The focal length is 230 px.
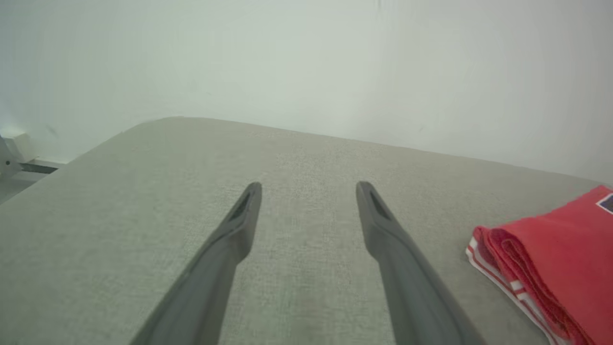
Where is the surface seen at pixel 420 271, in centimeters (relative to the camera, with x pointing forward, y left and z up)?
(6.3, -3.2, -2.5)

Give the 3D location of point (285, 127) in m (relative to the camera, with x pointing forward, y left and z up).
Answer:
(0.614, 0.055, 0.144)

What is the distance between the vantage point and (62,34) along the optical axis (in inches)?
20.28

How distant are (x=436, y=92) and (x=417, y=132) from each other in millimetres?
105

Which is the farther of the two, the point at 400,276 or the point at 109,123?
the point at 109,123

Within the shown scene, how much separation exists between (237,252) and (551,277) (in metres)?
0.244

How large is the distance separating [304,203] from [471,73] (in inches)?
21.38

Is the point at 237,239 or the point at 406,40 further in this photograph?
the point at 406,40

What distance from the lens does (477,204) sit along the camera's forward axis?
0.976ft

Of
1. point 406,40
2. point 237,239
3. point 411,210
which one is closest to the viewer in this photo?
point 237,239

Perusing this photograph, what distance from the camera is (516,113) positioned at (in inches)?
22.10

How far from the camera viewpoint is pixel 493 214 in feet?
0.931

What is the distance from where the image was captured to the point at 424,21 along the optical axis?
47.6 cm

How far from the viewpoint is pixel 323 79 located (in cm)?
54.8

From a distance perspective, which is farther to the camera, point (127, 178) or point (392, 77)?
point (392, 77)

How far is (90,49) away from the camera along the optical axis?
0.530 m

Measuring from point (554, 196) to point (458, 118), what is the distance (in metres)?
0.291

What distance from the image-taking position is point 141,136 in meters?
0.366

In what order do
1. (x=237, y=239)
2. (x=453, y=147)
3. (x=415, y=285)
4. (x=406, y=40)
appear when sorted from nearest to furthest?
(x=415, y=285) < (x=237, y=239) < (x=406, y=40) < (x=453, y=147)

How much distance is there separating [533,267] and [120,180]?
0.418 metres

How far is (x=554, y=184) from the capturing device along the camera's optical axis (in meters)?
0.400

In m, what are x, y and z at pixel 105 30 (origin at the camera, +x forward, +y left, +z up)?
(0.508, 0.465, 0.351)

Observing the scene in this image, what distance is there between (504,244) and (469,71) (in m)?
0.494
